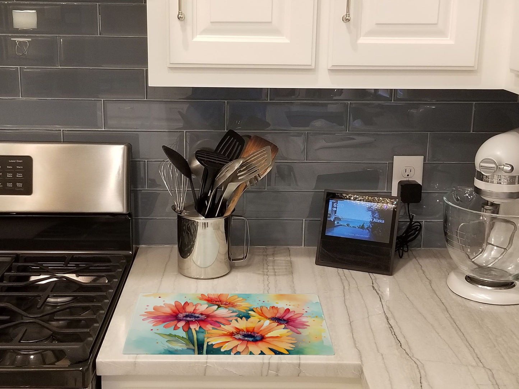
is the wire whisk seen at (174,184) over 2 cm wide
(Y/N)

Y

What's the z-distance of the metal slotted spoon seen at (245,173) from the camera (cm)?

approximately 181.1 cm

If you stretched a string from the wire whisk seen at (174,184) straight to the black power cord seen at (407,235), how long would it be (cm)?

approximately 55.8 cm

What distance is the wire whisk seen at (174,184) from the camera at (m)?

approximately 1.992 m

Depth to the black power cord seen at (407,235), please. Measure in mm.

approximately 2014 mm

